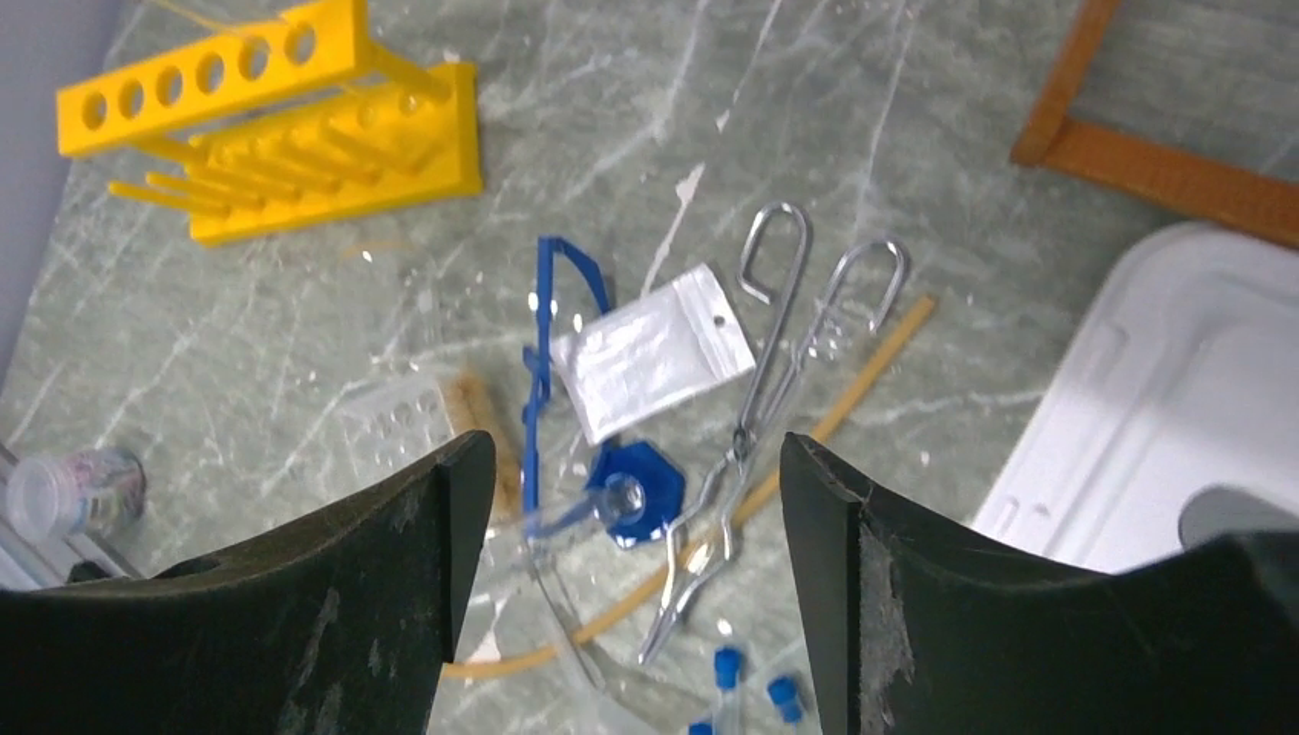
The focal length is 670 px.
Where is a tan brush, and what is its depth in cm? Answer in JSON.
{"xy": [471, 412], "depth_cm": 37.2}
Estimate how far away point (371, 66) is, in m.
0.326
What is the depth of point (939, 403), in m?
0.304
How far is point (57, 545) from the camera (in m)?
0.524
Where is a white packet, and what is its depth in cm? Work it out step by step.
Location: (660, 351)
Edge pixels: (569, 392), (732, 314)
Apparent size = √((732 - 569)² + (392 - 314)²) = 181 px
True size ≈ 9.7 cm
Distance from the camera = focal length × true size / apparent size = 670 × 9.7 / 181 = 35.9 cm
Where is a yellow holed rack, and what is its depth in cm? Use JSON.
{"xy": [363, 152], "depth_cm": 38.8}
